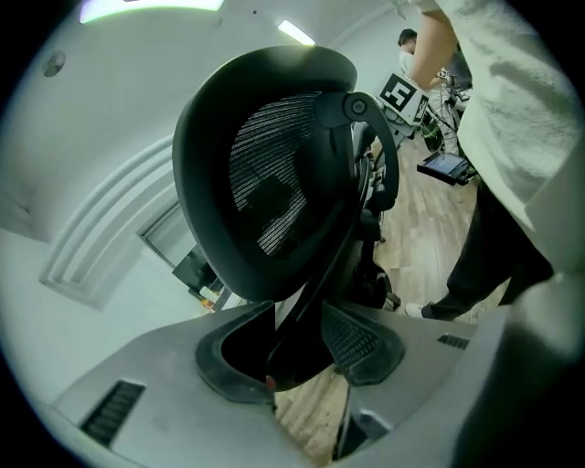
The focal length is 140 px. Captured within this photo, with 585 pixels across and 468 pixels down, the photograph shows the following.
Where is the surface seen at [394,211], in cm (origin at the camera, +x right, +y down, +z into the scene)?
(116.3, -25.4, 139.8)

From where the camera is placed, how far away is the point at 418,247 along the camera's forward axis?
3.095 ft

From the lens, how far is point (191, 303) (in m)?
1.084

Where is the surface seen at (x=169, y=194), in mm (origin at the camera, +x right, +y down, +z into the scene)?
(-1344, -421, 1152)

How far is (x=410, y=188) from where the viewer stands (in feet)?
4.675

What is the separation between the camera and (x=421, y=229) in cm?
100.5

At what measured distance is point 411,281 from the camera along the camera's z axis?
2.694 feet

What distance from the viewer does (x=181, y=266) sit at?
3.251ft

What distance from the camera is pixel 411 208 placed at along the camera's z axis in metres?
1.236

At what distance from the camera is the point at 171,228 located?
1.256 metres

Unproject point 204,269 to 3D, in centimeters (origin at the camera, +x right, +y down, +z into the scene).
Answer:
(-82.6, 32.8, 110.9)

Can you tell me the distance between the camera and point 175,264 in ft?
4.009
